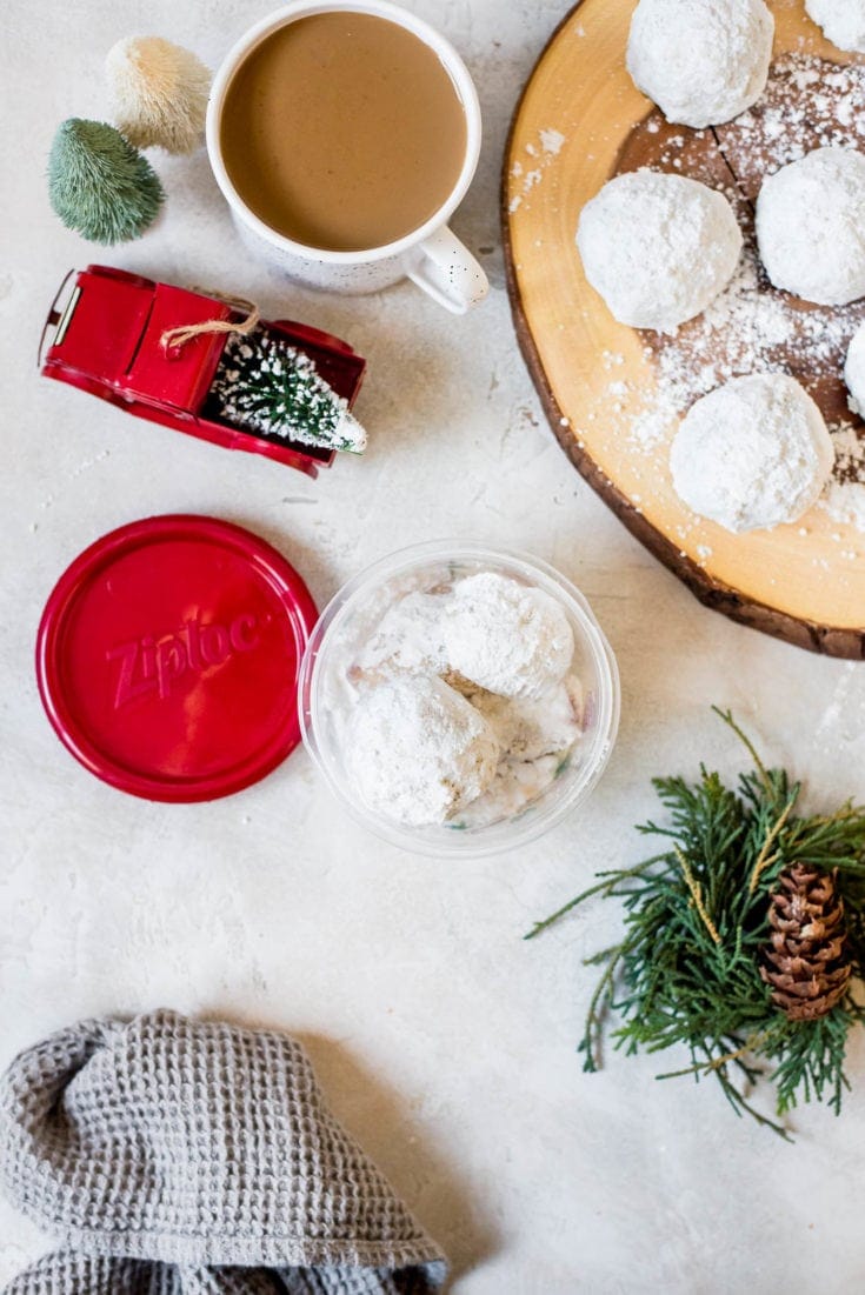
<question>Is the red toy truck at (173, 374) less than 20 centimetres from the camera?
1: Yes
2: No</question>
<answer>2</answer>
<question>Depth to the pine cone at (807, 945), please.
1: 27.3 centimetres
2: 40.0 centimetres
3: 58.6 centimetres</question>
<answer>3</answer>
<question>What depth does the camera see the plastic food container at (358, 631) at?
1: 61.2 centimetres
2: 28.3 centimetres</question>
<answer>1</answer>
